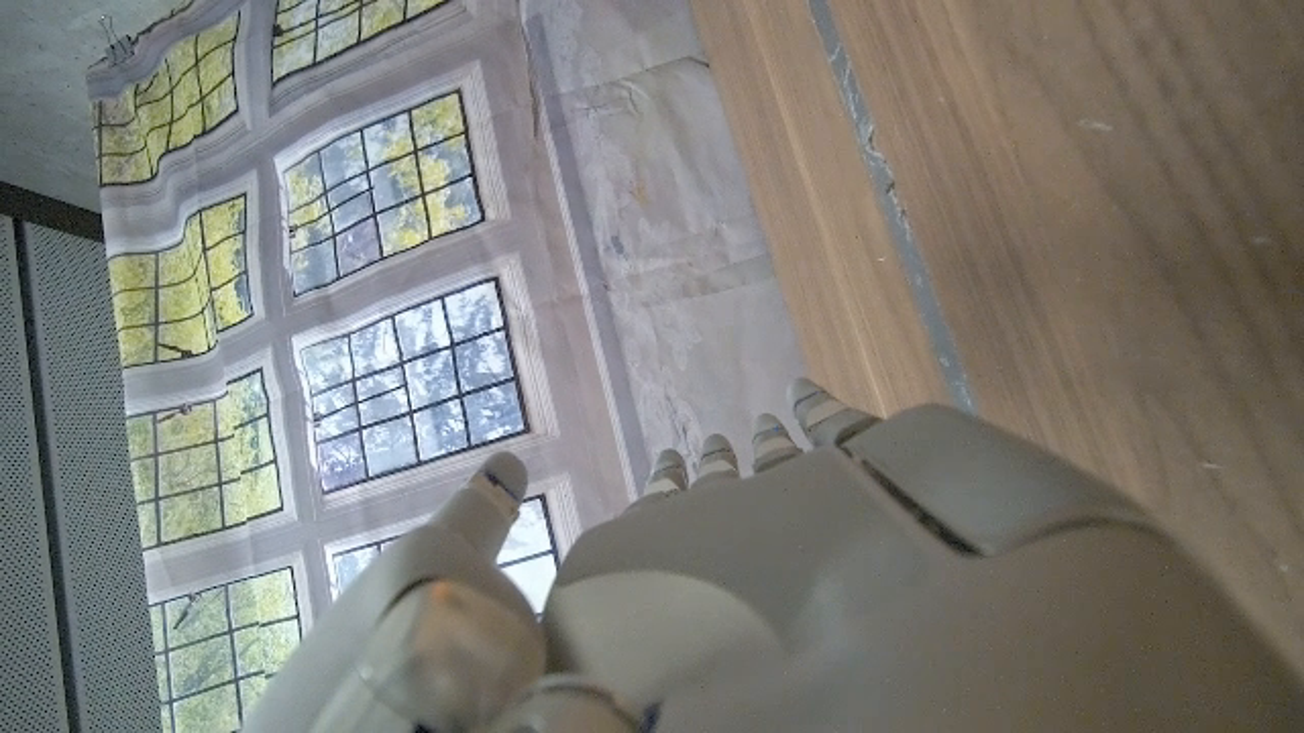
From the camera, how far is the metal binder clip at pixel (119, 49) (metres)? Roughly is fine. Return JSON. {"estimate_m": 0.75}
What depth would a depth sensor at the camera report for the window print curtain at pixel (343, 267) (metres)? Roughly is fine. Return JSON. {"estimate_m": 0.57}
